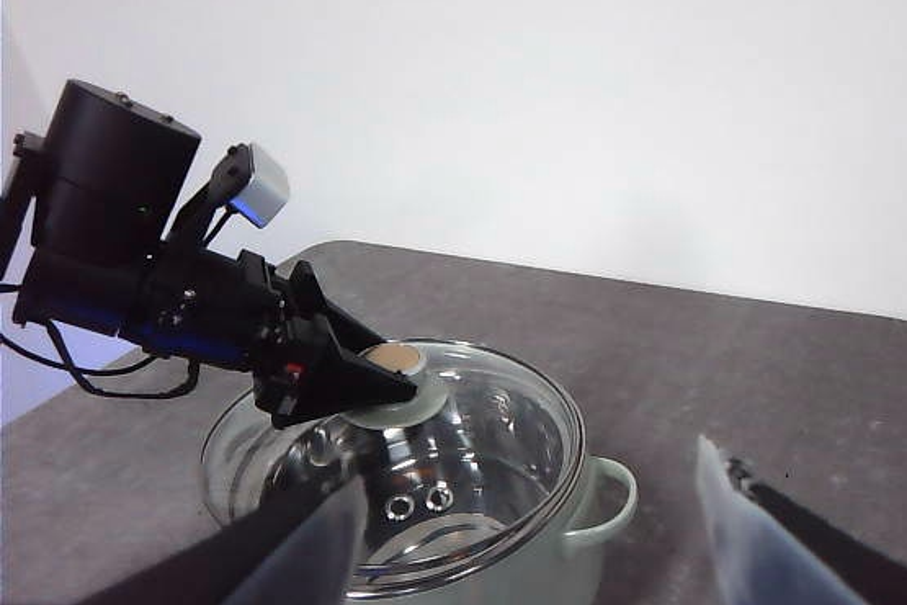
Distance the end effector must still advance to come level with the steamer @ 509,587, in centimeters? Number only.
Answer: 22.0
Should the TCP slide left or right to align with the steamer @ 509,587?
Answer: left
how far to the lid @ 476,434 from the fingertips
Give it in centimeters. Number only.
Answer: 42.7
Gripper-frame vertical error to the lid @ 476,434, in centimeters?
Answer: down: 20.1
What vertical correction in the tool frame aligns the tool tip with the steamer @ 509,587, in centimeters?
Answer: down: 21.3
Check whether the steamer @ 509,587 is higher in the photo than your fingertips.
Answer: no
